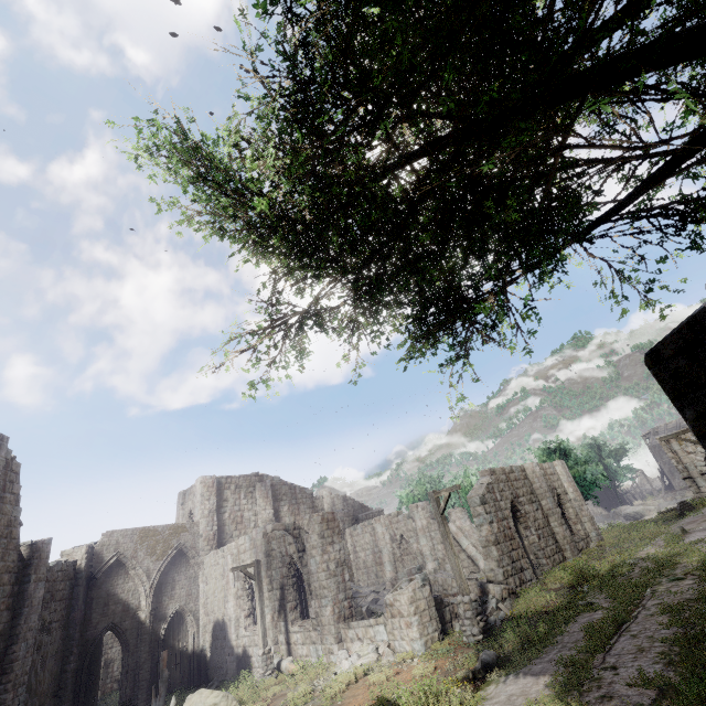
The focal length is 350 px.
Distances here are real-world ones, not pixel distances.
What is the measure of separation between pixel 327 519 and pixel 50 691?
1655cm

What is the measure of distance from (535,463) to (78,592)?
97.2ft

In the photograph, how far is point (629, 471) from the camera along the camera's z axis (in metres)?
64.9

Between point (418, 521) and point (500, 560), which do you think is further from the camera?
point (418, 521)

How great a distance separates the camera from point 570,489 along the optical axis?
25.9m

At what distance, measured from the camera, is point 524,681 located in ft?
25.6

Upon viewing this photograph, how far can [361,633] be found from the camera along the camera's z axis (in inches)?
562

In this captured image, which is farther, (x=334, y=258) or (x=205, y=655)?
(x=205, y=655)

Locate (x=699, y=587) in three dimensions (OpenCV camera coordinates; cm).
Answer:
(983, 664, 1000)

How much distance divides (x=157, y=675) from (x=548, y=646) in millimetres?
24554

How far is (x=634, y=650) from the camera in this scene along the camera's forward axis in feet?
25.9

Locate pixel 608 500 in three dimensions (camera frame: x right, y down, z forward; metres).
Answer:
(51.82, 29.88, 71.62)

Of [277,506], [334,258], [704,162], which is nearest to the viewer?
[704,162]

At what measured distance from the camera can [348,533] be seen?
3544 cm

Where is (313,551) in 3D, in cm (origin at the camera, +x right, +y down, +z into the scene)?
(-187, 947, 1689)

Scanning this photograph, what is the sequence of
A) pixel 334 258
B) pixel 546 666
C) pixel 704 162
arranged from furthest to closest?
pixel 546 666 → pixel 334 258 → pixel 704 162

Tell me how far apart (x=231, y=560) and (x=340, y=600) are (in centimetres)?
1052

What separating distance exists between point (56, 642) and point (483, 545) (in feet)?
75.5

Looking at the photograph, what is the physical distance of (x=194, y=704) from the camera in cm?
1196

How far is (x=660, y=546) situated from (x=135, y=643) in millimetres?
30395

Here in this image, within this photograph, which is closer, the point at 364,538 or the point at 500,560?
the point at 500,560

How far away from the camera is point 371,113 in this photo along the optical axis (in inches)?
118

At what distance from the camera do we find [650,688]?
6199 millimetres
